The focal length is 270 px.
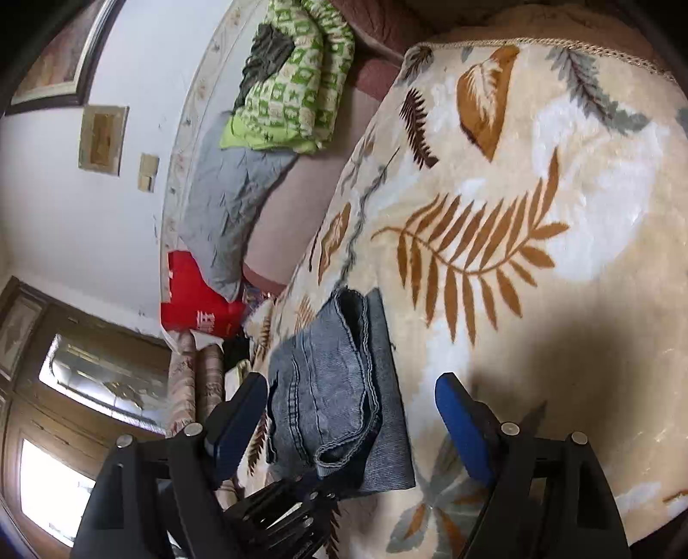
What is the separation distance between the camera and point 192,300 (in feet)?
2.764

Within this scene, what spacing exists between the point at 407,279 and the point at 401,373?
0.078 meters

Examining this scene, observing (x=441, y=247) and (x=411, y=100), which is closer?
(x=441, y=247)

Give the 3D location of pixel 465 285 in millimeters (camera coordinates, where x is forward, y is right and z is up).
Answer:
(175, 82, 12)

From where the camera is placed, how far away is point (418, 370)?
0.630 ft

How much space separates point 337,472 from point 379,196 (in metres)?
0.311

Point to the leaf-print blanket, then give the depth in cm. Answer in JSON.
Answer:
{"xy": [537, 257], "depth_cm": 12.4}

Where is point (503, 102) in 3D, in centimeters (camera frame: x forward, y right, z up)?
(15.2, 13.5, 17.6)

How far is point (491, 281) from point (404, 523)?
0.192 metres

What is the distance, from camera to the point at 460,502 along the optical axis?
0.119 m

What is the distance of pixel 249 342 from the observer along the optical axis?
102.6 centimetres

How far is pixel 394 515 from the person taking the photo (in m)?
0.163

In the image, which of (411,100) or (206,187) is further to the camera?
(206,187)

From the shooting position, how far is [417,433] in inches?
6.82

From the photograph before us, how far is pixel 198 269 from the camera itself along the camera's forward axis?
0.894 meters

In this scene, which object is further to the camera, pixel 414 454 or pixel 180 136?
pixel 180 136

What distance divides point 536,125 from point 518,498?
0.717 ft

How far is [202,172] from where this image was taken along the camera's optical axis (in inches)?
27.32

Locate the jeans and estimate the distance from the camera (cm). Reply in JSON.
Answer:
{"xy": [339, 387], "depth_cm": 23.9}
